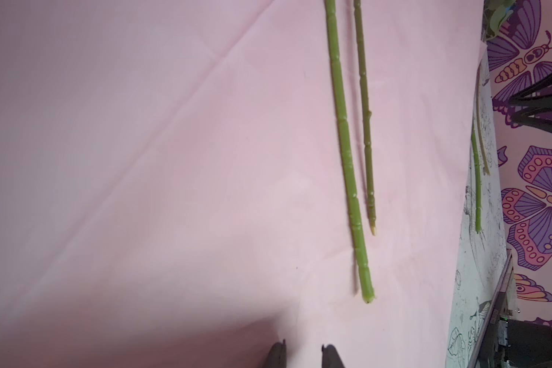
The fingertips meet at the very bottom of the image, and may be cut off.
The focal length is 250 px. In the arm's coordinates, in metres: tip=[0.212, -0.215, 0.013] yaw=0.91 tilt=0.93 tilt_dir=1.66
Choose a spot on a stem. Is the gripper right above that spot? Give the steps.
Stem: at (336, 76)
Where the gripper would land: (287, 355)
Gap right in the picture ≈ 0.028 m
Gap up in the picture ≈ 0.121 m
Picture right, in the arm's axes = (cos(yaw), sin(yaw)) = (cos(0.91), sin(0.91)) = (0.614, 0.790)
Picture up, in the arm's axes = (-sin(yaw), cos(yaw)) = (-0.790, 0.614)
Move = gap right × picture right + gap up × picture up = 0.028 × (0.614, 0.790) + 0.121 × (-0.790, 0.614) = (-0.078, 0.096) m
New position = tip + move = (0.212, -0.215) + (-0.078, 0.096) = (0.134, -0.119) m
Distance to move = √((-0.078)² + 0.096²) = 0.124 m
Lined up (within 0.02 m)? 0.124 ≥ 0.02, so no
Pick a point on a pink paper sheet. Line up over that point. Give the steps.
Pink paper sheet: at (156, 248)
Where the gripper would land: (287, 355)
Gap right in the picture ≈ -0.048 m
Gap up in the picture ≈ 0.040 m
Picture right, in the arm's axes = (cos(yaw), sin(yaw)) = (cos(0.91), sin(0.91)) = (0.614, 0.790)
Picture up, in the arm's axes = (-sin(yaw), cos(yaw)) = (-0.790, 0.614)
Move = gap right × picture right + gap up × picture up = -0.048 × (0.614, 0.790) + 0.040 × (-0.790, 0.614) = (-0.061, -0.013) m
New position = tip + move = (0.212, -0.215) + (-0.061, -0.013) = (0.151, -0.228) m
Distance to move = √((-0.061)² + (-0.013)²) = 0.062 m
Lined up to begin with (within 0.02 m)? 0.062 ≥ 0.02, so no
